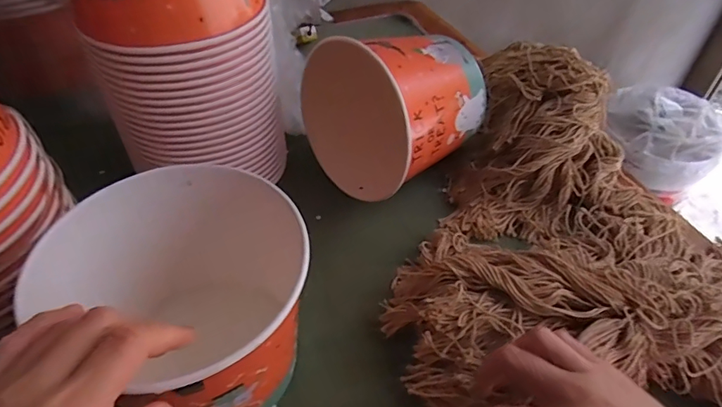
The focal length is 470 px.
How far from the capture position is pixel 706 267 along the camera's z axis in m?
0.414

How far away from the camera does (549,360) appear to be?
0.937 feet

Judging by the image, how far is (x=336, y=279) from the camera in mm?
437

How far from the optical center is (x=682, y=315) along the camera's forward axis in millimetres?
349

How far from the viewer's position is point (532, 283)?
37.4 cm

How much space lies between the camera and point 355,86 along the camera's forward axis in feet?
1.544

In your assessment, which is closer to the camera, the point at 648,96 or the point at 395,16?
the point at 395,16

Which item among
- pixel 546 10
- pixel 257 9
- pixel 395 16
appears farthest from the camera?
pixel 546 10

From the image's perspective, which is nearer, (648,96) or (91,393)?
(91,393)

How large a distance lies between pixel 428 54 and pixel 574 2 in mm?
821

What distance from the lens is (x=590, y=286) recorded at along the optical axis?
0.367m

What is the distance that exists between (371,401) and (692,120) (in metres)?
1.136

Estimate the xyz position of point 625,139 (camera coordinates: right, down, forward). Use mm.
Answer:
(635, -153, 1120)

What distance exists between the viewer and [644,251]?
1.449 ft

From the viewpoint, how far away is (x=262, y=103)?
462 millimetres

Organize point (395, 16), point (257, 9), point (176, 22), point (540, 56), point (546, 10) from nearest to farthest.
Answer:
point (176, 22)
point (257, 9)
point (540, 56)
point (395, 16)
point (546, 10)

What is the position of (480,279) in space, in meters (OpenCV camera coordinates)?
(0.098, 0.062, 0.380)

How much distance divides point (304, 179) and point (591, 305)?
311 millimetres

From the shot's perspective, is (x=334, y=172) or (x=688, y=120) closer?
(x=334, y=172)

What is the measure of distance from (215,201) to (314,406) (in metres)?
0.174

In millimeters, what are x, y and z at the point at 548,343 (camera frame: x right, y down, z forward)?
(115, 86, 288)

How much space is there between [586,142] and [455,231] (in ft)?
0.538

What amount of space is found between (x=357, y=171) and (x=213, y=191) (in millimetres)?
187
